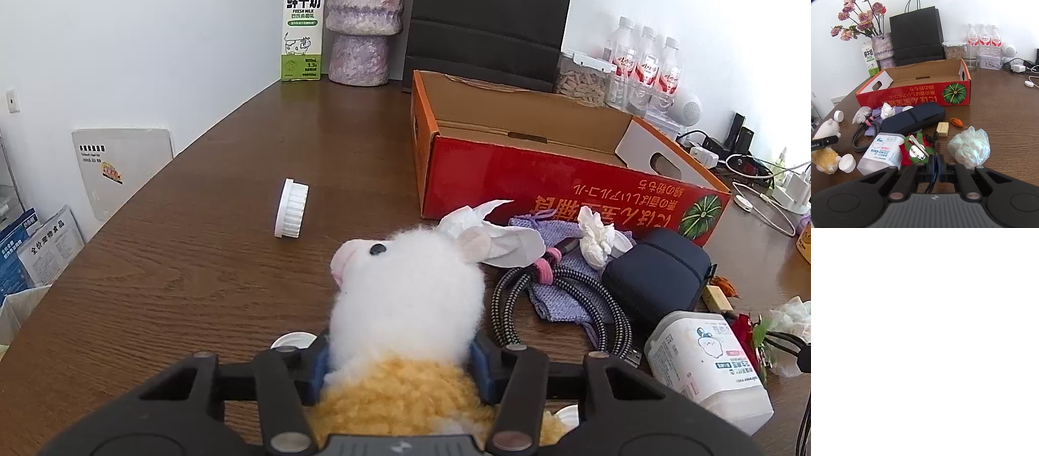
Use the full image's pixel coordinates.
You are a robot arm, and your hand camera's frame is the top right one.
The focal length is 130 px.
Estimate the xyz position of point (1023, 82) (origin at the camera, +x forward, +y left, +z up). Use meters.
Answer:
(0.403, -0.388, 0.140)

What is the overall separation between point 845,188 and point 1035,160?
269 mm

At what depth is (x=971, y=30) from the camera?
0.53m

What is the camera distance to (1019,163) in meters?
0.17

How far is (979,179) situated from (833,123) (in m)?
0.32

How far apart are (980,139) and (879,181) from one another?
0.15m

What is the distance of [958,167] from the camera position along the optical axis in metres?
0.09

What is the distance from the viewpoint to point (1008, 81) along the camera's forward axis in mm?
418

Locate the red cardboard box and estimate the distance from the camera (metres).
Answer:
(917, 98), 0.327 metres

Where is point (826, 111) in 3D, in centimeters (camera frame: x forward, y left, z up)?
(134.8, 128.5, 6.7)

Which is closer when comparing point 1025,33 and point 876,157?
point 876,157

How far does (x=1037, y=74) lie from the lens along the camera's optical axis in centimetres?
45.8

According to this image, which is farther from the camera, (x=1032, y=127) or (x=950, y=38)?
(x=950, y=38)

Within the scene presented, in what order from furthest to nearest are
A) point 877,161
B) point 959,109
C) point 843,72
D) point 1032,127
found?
1. point 843,72
2. point 959,109
3. point 1032,127
4. point 877,161

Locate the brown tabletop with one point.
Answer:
[1014,122]

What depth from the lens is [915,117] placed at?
26.4cm

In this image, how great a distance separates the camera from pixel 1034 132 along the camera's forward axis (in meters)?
0.21

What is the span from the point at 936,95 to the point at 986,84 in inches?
8.49

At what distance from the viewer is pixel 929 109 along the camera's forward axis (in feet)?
0.93
